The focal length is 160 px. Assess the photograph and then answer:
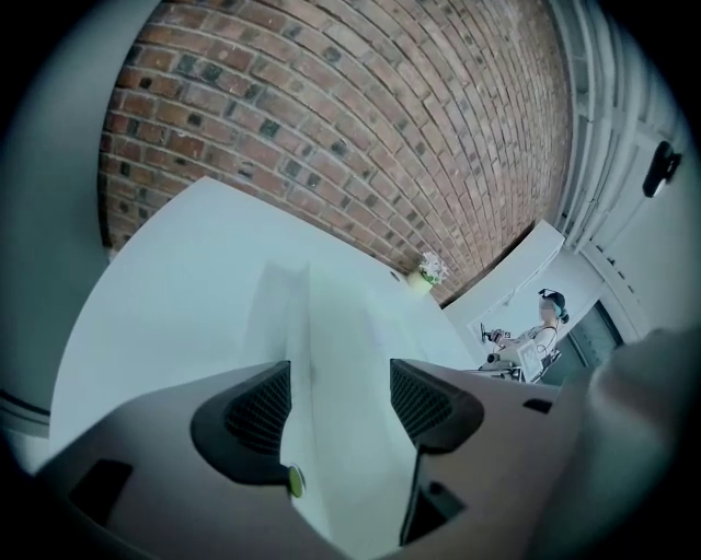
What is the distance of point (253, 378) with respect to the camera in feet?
0.206

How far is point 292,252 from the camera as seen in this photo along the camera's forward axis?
1.080 feet

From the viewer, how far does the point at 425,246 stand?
0.776m

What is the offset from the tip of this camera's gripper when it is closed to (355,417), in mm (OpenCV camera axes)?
(1, 110, 53)

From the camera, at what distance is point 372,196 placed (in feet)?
1.656

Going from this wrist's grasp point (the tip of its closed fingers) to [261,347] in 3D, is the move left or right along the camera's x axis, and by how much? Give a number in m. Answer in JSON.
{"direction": "left", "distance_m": 0.102}

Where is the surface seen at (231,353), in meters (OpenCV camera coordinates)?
(-0.114, 0.072, 0.135)

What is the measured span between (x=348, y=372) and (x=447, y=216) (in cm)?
76.8

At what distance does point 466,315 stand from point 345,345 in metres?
1.461

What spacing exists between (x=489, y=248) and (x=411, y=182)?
39.45 inches

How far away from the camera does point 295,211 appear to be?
18.39 inches

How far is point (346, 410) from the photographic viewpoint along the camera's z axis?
0.164 m

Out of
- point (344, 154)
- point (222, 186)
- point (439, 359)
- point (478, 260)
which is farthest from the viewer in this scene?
point (478, 260)

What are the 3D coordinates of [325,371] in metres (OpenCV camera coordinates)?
(-0.027, 0.114, 0.190)

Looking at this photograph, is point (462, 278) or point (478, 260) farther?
point (462, 278)

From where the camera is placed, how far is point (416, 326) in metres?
0.513

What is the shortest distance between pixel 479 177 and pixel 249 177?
0.873 m

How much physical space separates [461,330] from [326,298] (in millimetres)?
1459

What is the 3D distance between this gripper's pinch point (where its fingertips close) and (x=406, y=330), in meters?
0.379

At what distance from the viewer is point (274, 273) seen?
25.1 centimetres

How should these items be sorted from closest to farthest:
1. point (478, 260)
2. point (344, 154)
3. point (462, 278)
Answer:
point (344, 154)
point (478, 260)
point (462, 278)

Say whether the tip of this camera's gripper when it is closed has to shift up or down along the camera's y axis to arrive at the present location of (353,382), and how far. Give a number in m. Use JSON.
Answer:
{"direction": "down", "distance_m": 0.084}

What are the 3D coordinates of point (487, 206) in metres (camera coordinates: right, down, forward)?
(0.751, -0.399, 0.681)

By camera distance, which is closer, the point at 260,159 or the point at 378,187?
the point at 260,159

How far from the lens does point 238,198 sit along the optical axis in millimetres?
324

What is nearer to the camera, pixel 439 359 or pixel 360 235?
pixel 439 359
